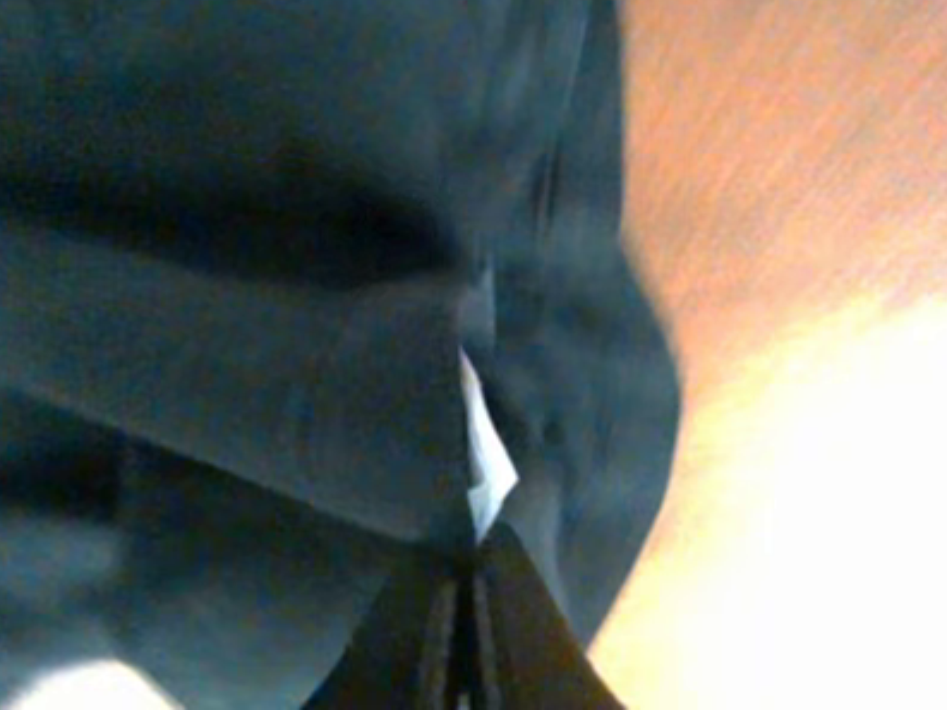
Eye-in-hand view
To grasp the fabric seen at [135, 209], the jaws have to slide left.
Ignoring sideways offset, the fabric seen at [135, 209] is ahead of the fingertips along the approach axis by 18.3 cm.
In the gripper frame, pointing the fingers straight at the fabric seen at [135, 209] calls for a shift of 11.4 cm to the left and 2.0 cm down.
